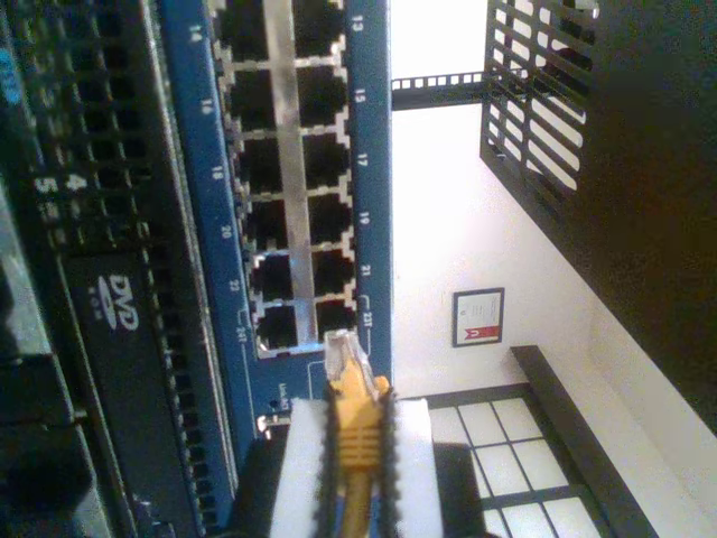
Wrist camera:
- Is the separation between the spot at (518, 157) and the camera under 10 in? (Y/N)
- N.
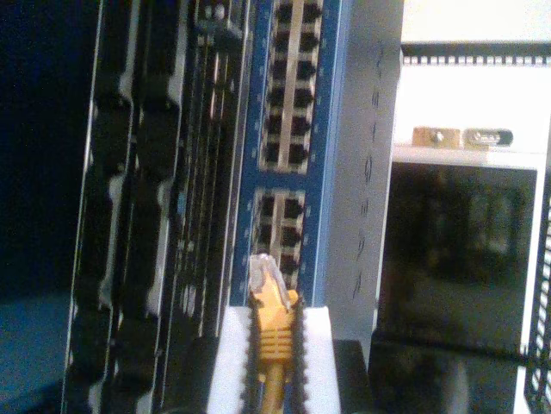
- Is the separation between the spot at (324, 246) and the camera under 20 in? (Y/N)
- Y.
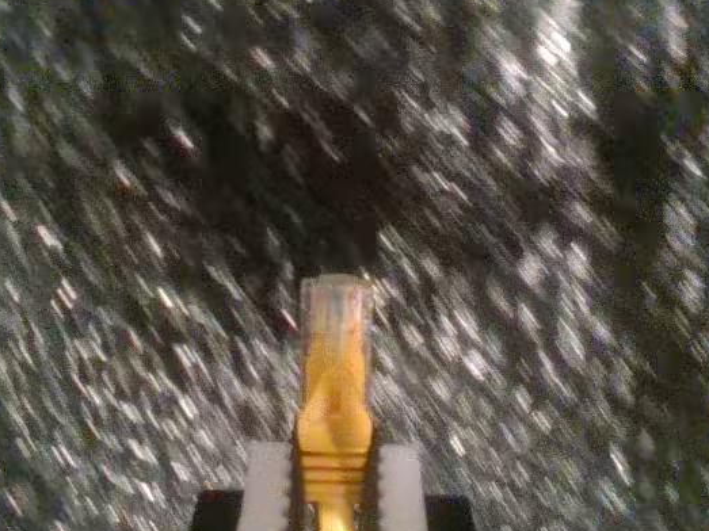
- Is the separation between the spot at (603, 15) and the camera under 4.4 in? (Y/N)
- N.
